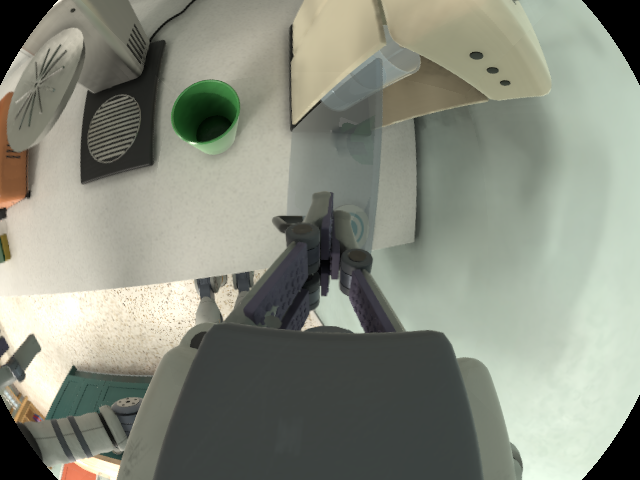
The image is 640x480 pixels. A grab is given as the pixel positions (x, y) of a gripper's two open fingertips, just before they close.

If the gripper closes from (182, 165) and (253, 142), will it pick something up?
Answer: No

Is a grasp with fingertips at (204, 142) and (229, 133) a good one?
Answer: No

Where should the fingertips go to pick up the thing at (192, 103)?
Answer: [[190, 148], [241, 122]]

